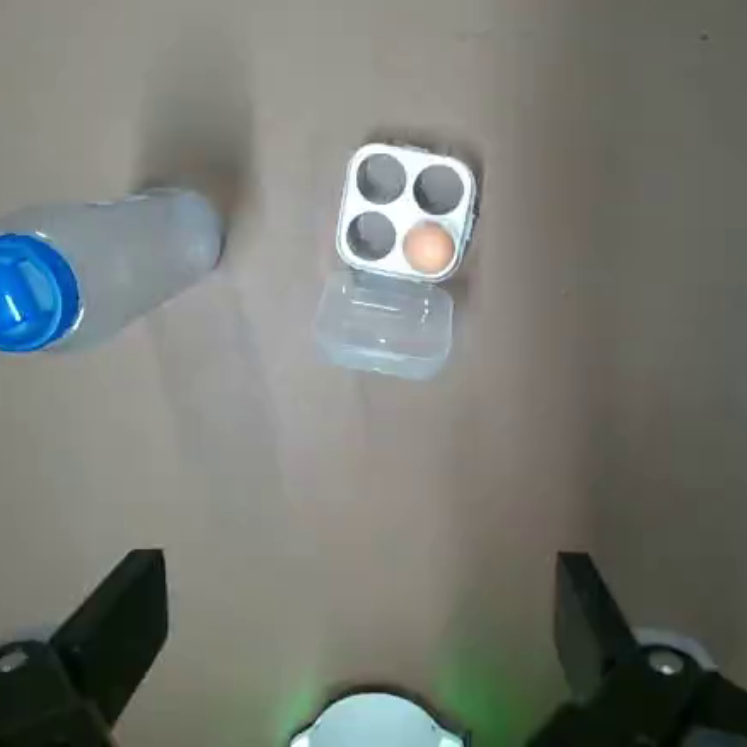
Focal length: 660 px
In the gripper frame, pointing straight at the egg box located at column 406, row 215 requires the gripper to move up.
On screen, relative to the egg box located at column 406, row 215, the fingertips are lower.
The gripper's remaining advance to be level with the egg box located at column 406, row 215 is 40.4cm.
